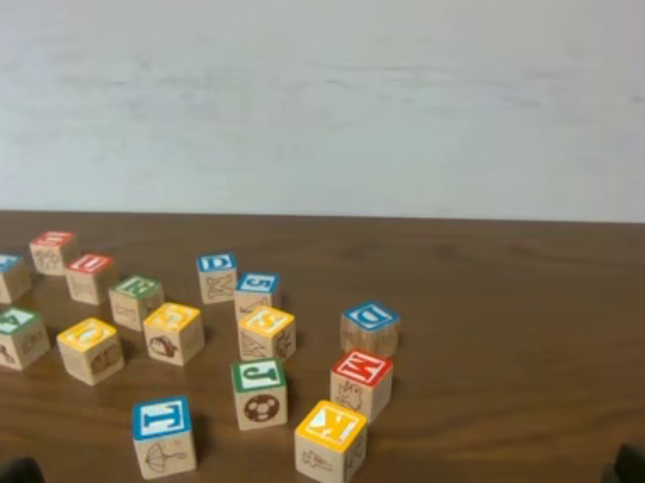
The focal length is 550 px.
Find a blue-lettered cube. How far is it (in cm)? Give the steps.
Position in the image: (370, 322)
Edge pixels: (341, 329), (399, 329)
Apparent span = 399 − 341 = 58 px
Physical span ≈ 4.0 cm
Distance from the camera = focal length × physical span ÷ apparent span = 550 × 4.0 ÷ 58 = 37.9 cm
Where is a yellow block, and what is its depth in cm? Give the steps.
Position in the image: (332, 426)
Edge pixels: (308, 415), (356, 436)
Apparent span = √((356 − 308)² + (436 − 415)²) = 52 px
Physical span ≈ 2.9 cm
Distance from the camera = focal length × physical span ÷ apparent span = 550 × 2.9 ÷ 52 = 30.7 cm
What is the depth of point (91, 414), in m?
0.348
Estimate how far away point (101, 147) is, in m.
0.589
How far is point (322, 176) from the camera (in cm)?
59.0
